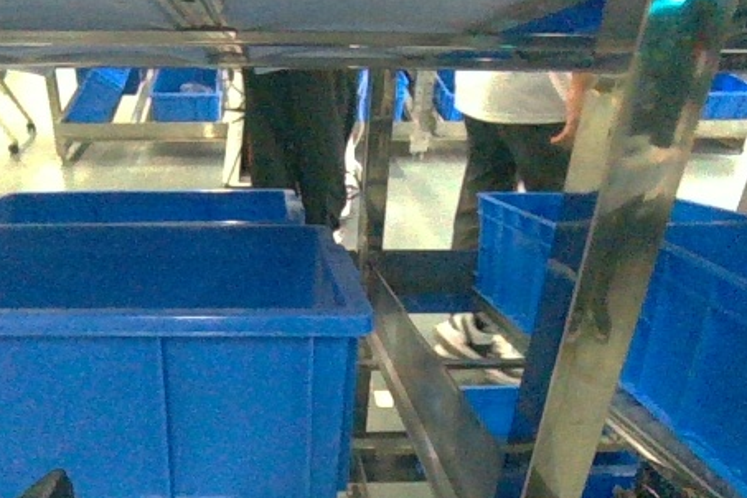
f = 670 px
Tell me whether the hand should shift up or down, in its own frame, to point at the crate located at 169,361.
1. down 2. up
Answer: 1. down
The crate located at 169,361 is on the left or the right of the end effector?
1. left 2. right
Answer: 1. left
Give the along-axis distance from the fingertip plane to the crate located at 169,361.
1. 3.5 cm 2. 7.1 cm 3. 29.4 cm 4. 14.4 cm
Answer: 3. 29.4 cm
